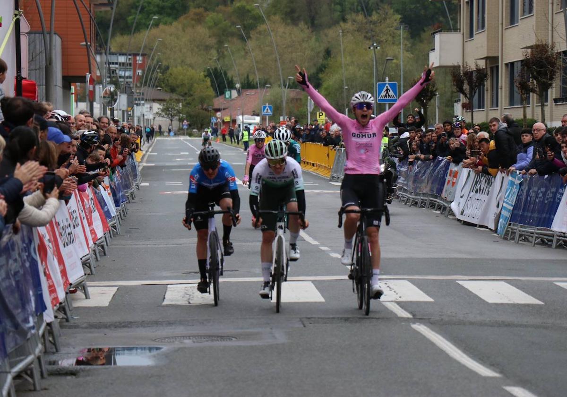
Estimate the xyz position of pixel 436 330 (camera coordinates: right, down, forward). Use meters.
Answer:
(1.31, 1.13, 9.10)

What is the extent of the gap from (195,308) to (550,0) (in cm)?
3028

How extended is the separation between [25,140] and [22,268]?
875 mm

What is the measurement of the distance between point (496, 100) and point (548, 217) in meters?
30.9

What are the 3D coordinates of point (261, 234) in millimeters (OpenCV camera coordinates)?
(-389, 618, 18391)

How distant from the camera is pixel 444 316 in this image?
388 inches

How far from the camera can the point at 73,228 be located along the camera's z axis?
11.9 meters

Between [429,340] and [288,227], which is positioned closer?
[429,340]

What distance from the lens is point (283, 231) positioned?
10625 millimetres

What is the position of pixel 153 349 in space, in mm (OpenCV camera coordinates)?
(-1025, 1193, 8398)

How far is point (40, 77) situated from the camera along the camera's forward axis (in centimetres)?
5341

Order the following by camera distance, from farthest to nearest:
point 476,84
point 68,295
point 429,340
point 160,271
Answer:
point 476,84 > point 160,271 > point 68,295 > point 429,340

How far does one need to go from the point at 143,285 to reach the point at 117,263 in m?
2.41

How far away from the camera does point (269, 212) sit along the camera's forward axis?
34.3 ft

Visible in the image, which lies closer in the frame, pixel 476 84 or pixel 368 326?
pixel 368 326

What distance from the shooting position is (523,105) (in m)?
38.8

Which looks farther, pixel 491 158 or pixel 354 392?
pixel 491 158

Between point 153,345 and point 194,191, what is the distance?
279 cm

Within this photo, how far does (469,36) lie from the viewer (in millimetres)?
51438

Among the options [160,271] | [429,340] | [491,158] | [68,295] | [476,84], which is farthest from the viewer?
[476,84]

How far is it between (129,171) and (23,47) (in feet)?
17.1

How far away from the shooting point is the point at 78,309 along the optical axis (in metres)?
10.7

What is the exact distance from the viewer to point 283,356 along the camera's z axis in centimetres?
803
